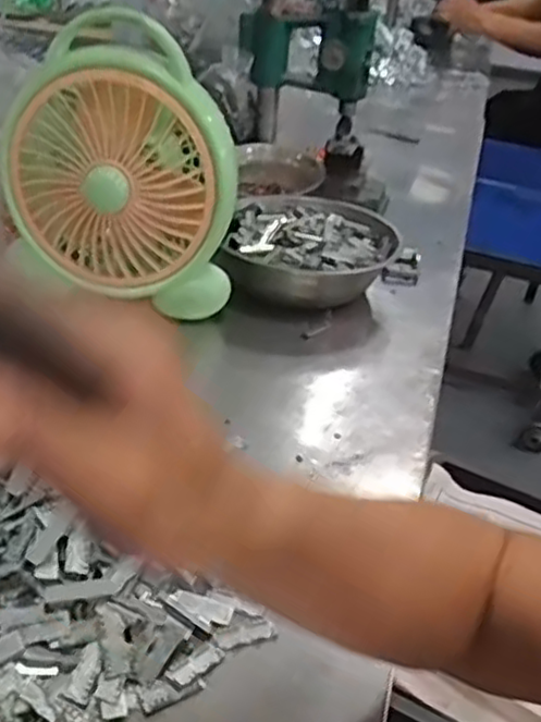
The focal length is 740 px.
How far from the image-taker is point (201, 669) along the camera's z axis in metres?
0.394

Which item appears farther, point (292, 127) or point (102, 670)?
point (292, 127)

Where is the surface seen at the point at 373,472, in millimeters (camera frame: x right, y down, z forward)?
(79, 85, 570)

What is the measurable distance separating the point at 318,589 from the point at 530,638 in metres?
0.097

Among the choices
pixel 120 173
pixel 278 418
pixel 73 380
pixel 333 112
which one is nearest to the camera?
pixel 73 380

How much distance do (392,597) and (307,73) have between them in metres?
0.775

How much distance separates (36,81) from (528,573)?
0.541 meters

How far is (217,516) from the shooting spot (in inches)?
8.22

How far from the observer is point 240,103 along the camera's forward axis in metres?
0.968

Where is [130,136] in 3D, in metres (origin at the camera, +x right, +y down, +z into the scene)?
(-0.121, -0.189, 0.651)

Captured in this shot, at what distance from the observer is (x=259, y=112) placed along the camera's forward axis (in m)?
0.987

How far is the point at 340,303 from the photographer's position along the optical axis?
30.23 inches

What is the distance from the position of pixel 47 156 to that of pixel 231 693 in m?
0.486

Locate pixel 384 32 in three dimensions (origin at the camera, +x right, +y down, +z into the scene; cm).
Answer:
(23.9, -69.4, 169.5)

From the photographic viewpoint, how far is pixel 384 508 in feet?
1.048

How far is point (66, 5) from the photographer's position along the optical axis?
7.831 ft

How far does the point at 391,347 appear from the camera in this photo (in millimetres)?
734

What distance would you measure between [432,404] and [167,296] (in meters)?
0.264

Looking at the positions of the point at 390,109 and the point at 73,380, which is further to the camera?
the point at 390,109

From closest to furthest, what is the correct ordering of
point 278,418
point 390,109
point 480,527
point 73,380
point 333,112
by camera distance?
point 73,380
point 480,527
point 278,418
point 333,112
point 390,109

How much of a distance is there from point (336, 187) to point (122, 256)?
15.63 inches

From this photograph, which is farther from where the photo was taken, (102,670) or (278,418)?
(278,418)

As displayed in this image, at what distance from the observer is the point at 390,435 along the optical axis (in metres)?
0.610
